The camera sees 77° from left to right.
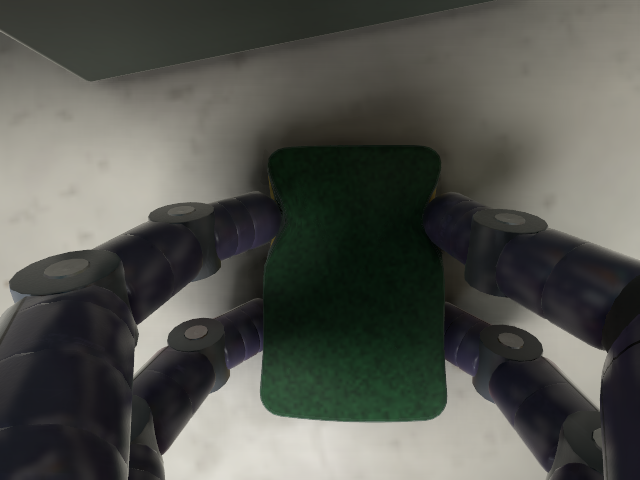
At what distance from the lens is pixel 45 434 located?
0.048 meters

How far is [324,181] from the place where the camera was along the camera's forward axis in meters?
0.140

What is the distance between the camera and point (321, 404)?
0.459 ft

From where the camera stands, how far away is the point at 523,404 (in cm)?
11.4

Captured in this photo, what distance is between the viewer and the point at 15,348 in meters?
0.062

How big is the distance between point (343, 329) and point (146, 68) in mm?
128

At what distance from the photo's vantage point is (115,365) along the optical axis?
2.64 inches

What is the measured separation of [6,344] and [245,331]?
0.287 feet

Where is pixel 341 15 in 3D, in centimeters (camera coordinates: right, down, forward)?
(0.8, -8.2, 14.8)

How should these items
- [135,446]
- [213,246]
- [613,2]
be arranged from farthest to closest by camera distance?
[613,2], [213,246], [135,446]

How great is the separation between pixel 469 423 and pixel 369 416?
57mm

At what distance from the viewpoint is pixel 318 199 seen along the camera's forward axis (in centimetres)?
14.0

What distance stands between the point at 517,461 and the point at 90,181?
21.7 centimetres

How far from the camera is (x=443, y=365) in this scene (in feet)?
0.456

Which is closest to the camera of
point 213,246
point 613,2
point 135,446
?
point 135,446

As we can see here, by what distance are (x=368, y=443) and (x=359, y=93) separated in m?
0.148

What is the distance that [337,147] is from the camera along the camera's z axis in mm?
140

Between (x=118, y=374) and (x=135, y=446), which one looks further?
(x=135, y=446)

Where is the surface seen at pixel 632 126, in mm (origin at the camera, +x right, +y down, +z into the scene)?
(126, -46, 163)

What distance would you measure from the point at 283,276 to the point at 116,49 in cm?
10.1

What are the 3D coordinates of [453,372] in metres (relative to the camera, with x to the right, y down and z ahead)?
(0.056, 0.055, 0.169)

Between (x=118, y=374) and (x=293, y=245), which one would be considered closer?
(x=118, y=374)
